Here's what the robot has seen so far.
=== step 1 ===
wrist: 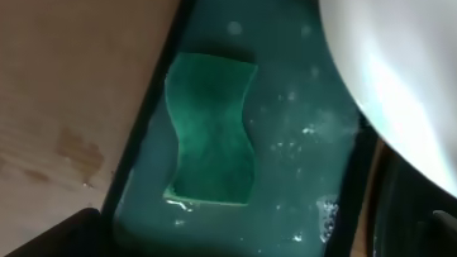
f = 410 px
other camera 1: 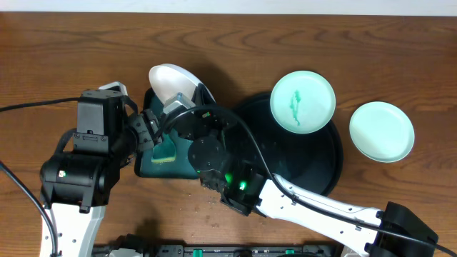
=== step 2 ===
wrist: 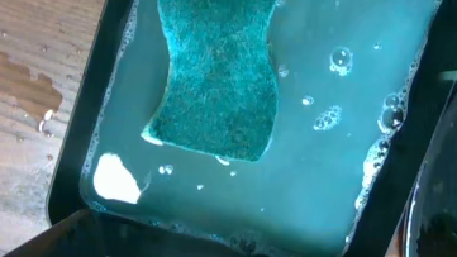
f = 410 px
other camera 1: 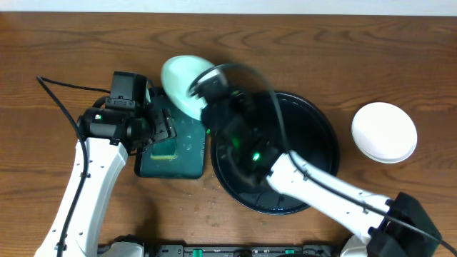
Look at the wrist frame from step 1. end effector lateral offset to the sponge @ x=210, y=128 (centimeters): left: 4.1
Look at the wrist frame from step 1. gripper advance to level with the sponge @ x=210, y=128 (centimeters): 20.4
